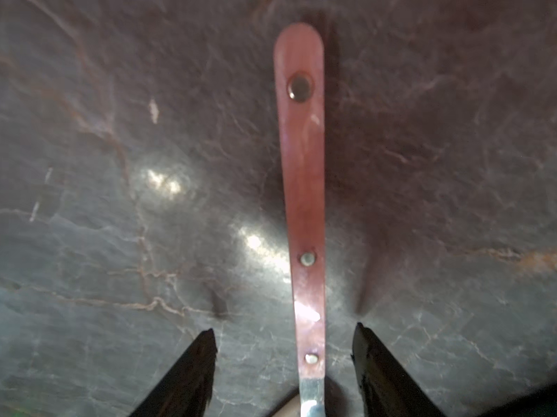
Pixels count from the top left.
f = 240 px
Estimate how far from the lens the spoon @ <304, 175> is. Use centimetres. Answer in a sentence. It's 6.6cm away.
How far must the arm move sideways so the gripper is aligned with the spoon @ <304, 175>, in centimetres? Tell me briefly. Approximately 0.5cm to the right.
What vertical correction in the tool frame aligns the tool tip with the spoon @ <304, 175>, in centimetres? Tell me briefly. Just 6.6cm up.
